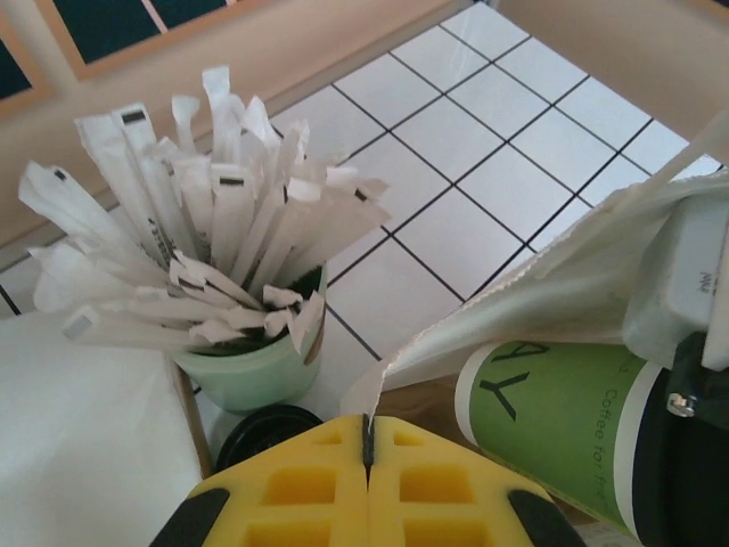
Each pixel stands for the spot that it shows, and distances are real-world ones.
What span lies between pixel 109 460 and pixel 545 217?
1.479ft

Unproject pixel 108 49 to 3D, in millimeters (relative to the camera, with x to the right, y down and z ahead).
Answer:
(-209, -186, 367)

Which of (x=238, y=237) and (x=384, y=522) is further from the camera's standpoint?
(x=238, y=237)

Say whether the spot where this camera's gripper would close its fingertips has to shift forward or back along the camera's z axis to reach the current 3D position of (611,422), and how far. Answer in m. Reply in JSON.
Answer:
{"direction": "forward", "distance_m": 0.069}

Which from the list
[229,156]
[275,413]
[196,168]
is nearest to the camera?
[196,168]

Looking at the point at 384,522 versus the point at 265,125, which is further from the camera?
the point at 265,125

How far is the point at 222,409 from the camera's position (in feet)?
1.176

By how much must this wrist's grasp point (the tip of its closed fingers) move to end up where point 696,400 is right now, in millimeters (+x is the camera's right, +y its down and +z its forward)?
(75, -6, 8)

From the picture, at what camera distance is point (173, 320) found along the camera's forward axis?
8.01 inches

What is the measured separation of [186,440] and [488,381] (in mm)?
208

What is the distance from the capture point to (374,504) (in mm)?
61

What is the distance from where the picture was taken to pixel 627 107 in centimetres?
58.3

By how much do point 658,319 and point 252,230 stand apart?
0.178 meters

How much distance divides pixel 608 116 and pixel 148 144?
56.6cm

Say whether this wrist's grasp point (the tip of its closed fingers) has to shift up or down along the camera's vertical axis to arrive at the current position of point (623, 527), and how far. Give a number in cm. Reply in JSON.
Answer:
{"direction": "down", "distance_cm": 5.8}

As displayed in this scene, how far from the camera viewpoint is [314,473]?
0.072 meters

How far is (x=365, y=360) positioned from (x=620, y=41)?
0.568 metres

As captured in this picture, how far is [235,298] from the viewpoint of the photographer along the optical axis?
8.90 inches

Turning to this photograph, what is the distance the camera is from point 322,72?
1.812ft

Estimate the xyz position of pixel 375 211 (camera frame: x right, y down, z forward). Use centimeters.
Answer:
(0.6, -2.9, 20.5)

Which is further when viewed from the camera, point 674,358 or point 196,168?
point 196,168

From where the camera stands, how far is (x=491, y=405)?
0.710ft

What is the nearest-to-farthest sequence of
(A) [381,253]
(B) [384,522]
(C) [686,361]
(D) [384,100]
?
(B) [384,522], (C) [686,361], (A) [381,253], (D) [384,100]

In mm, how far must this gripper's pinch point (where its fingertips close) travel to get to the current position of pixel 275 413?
251

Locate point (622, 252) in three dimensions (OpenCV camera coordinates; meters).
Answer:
(0.088, -0.008, 0.150)

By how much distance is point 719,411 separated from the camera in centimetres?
10.1

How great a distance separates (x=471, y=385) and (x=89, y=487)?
0.251 m
